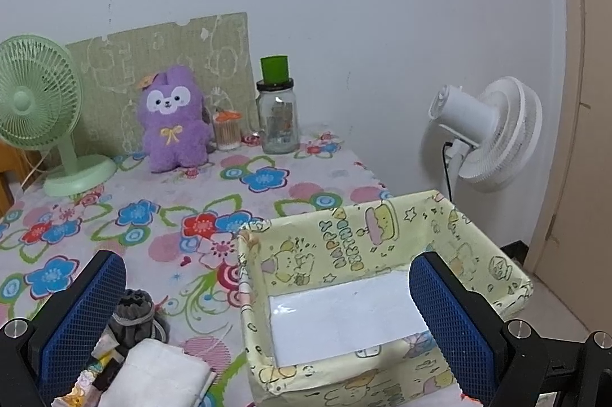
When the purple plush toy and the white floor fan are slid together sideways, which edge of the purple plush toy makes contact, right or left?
right
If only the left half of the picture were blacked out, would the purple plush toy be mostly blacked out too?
yes
